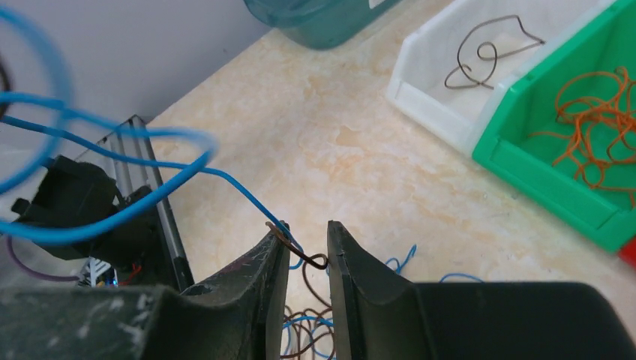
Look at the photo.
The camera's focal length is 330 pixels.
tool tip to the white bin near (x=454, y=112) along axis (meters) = 0.162
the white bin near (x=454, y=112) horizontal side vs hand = right
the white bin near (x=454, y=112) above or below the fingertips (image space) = above
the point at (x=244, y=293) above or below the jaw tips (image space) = below
